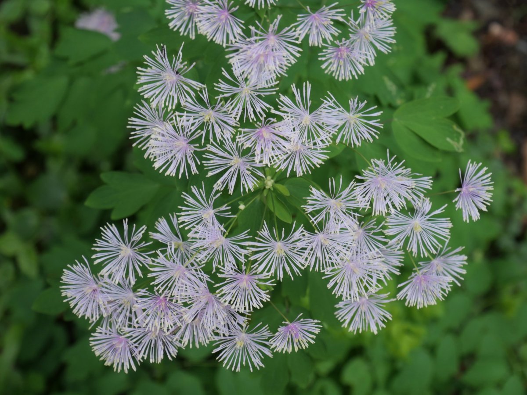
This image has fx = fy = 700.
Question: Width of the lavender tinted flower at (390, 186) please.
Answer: 22 mm

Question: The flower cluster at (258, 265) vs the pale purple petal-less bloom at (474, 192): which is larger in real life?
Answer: the flower cluster

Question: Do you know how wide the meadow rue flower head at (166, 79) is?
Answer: 18 mm

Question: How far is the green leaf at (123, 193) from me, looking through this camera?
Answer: 238 mm

